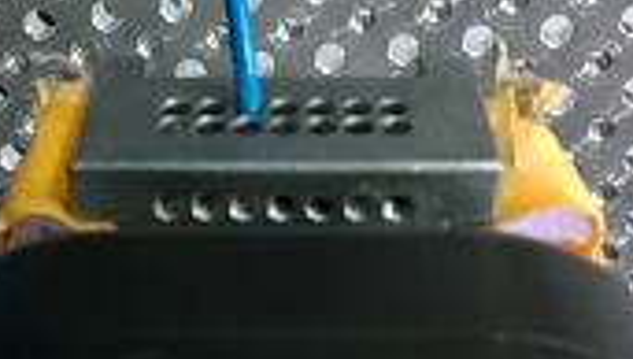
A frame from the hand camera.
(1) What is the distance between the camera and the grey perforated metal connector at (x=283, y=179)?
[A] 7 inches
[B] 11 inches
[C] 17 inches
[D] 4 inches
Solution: D
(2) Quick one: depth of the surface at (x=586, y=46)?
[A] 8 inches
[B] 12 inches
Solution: B
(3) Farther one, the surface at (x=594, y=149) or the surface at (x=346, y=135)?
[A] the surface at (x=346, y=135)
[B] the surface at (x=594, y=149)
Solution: B
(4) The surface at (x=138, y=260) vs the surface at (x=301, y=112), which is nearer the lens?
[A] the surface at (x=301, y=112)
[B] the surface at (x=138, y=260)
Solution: B
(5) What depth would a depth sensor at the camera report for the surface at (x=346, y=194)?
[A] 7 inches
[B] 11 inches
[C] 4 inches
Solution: C
